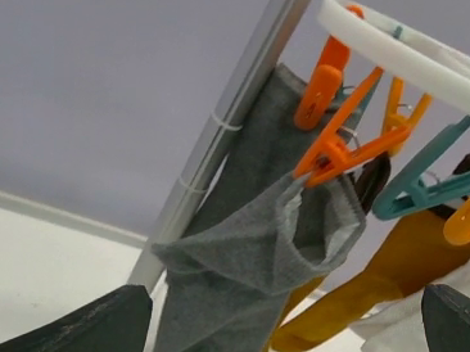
Query: In image terms, is the grey sock near <233, 272> left of the end effector? (yes/no)
Result: yes
Query: 13 cm forward along the gripper axis — would that still leave it short of the grey sock near <233, 272>? (yes/no)
Result: no
